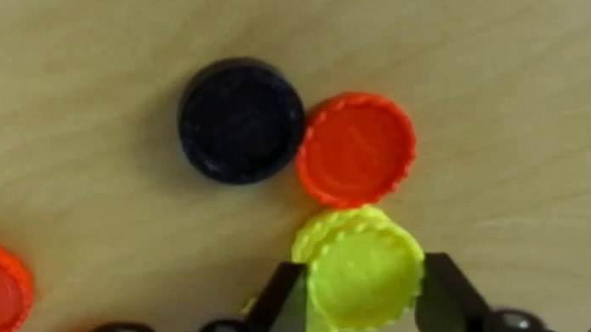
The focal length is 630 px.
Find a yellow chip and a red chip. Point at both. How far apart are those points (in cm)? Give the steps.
Yellow chip: at (366, 283), depth: about 17.4 cm
Red chip: at (355, 150), depth: about 16.8 cm
Offset in the image plane: about 3.7 cm
Depth offset = 17.4 - 16.8 = 0.6 cm
Straight-line distance = sqrt(offset in the image plane^2 + depth offset^2) = sqrt(3.7^2 + 0.6^2) = 3.7 cm
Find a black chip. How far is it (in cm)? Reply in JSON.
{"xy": [242, 122], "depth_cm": 15.6}
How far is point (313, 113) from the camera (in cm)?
16.4
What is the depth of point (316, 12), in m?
0.15
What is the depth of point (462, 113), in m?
0.17
